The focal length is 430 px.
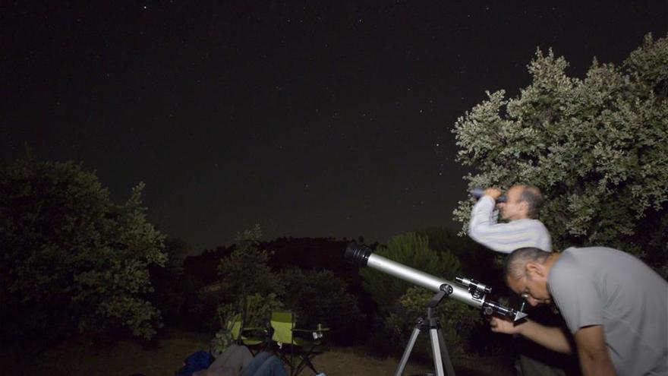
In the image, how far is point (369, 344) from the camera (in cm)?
1335

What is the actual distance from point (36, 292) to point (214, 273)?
2542 cm

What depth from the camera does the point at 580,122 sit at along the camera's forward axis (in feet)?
21.2

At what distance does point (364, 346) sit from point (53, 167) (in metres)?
9.26

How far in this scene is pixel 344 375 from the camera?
786 centimetres

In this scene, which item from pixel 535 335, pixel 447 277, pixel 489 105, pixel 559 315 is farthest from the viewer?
pixel 447 277

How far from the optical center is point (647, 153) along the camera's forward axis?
6.16 metres

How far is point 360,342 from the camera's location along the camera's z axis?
17.1 metres

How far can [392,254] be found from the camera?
14398mm

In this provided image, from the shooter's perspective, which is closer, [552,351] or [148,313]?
[552,351]

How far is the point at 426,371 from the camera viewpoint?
8.02 meters

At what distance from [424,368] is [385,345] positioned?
4223 millimetres

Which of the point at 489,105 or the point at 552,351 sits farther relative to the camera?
the point at 489,105

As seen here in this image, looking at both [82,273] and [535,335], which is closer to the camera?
[535,335]

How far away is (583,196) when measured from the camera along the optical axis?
6.46 m

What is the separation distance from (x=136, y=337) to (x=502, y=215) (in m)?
10.5

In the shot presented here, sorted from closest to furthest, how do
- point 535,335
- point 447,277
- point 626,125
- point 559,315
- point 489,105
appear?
point 535,335, point 559,315, point 626,125, point 489,105, point 447,277

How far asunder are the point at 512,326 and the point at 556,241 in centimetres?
521

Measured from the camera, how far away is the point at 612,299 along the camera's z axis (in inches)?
72.5

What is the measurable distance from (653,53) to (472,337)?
10976 millimetres

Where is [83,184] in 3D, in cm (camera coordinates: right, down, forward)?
(-479, -6, 823)

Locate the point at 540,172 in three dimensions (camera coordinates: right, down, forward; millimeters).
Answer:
(3226, -249, 6715)

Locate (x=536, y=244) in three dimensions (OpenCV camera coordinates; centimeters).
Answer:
(132, 37, 281)
